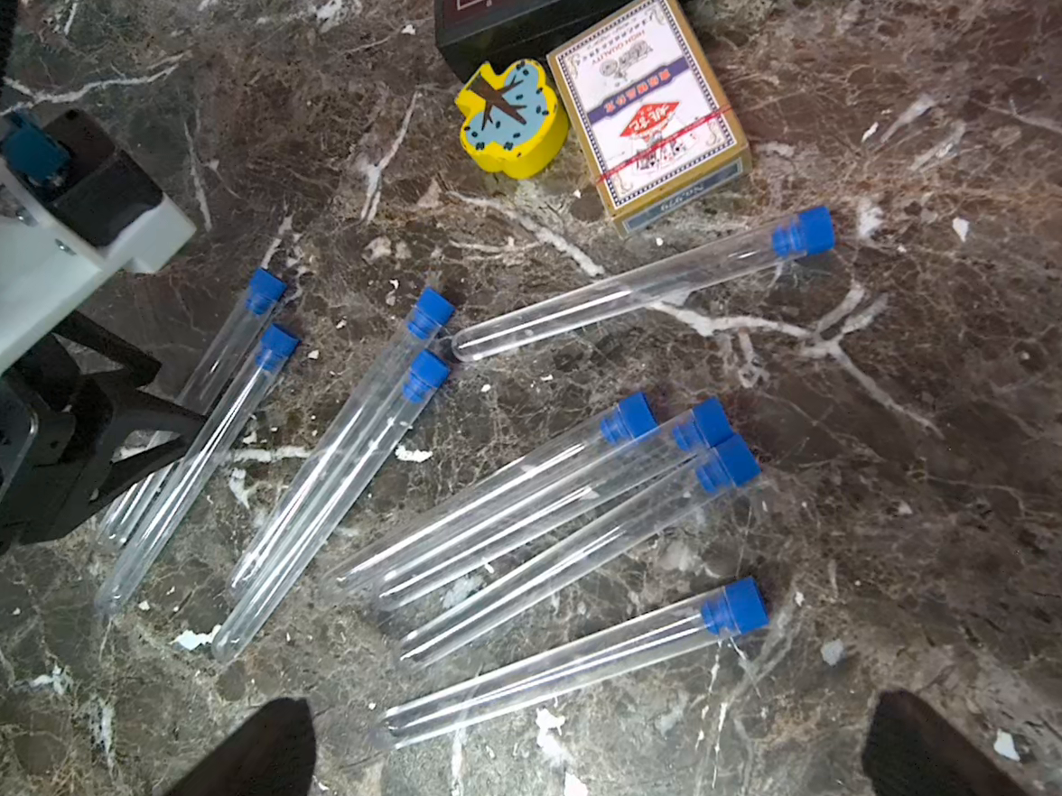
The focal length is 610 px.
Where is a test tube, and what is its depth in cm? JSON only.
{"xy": [802, 235], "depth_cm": 22.5}
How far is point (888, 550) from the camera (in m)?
0.203
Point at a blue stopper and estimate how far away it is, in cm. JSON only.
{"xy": [736, 615], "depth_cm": 20.1}
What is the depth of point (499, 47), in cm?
29.0
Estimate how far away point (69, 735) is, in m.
0.302
